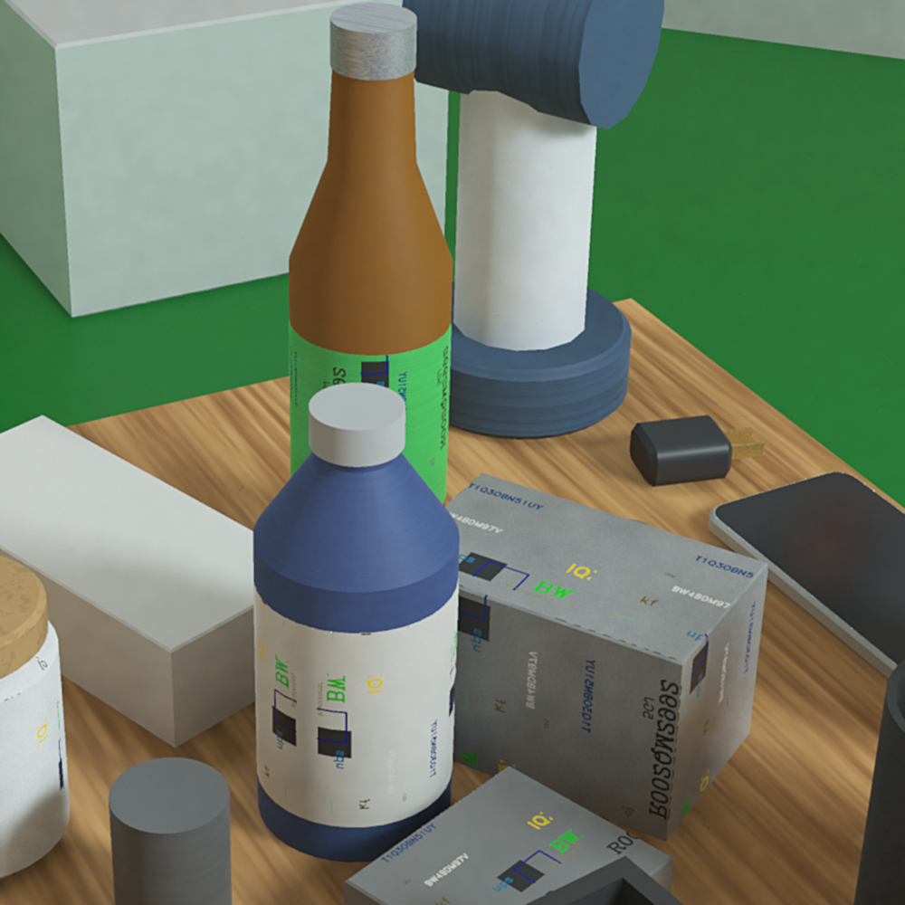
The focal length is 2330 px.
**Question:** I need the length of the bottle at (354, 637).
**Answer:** 16.2 centimetres

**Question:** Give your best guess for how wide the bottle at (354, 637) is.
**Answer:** 6.5 centimetres

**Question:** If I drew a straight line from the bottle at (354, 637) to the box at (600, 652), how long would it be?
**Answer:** 8.8 centimetres

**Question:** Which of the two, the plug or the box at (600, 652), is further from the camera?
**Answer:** The plug

